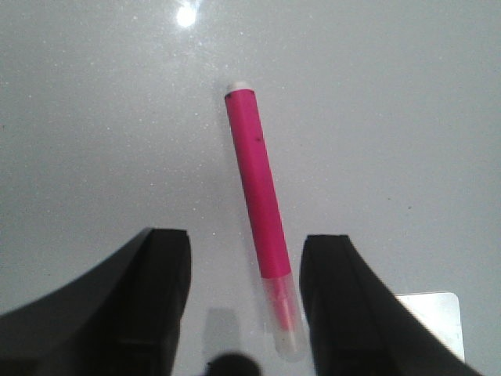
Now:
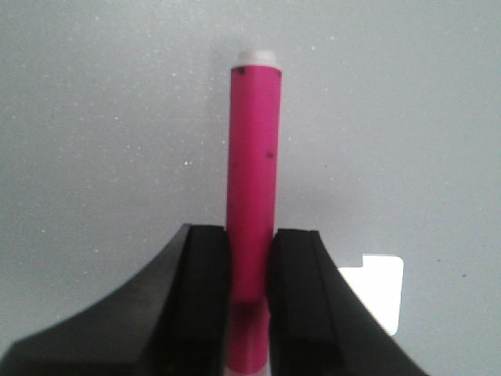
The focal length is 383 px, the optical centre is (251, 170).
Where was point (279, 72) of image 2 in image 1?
[252, 91]
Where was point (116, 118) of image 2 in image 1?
[161, 135]
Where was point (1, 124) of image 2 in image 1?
[96, 147]
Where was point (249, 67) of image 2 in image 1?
[233, 92]
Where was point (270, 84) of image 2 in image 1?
[248, 99]
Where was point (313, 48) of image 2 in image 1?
[274, 78]
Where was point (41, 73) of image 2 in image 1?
[116, 115]
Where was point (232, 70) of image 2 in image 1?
[225, 97]
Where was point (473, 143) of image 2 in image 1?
[389, 121]
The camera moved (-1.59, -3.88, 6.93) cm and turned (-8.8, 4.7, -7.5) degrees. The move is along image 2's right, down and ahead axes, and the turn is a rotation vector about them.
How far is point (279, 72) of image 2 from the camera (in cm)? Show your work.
Match in image 1: (252, 91)
Lens distortion: small
Without the rotation = (252, 91) rotated by (8.8, -4.7, 7.5) degrees = (235, 26)
Disparity in y = 26 - 72 = -46 px
Pixels from centre = 26 - 170 = -144 px
Depth = (focal length × move down - pixels from centre × move ahead) / disparity = (383 × (-3.88) - (-144) × 6.93) / (-46) = (-1486.04 - (-997.92)) / (-46) = -488.12 / (-46) = 10.6 cm
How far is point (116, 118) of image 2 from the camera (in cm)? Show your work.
Match in image 1: (161, 135)
Lens distortion: small
Without the rotation = (161, 135) rotated by (8.8, -4.7, 7.5) degrees = (134, 59)
Disparity in y = 59 - 118 = -59 px
Pixels from centre = 59 - 170 = -111 px
Depth = (focal length × move down - pixels from centre × move ahead) / disparity = (383 × (-3.88) - (-111) × 6.93) / (-59) = (-1486.04 - (-769.23)) / (-59) = -716.81 / (-59) = 12.1 cm
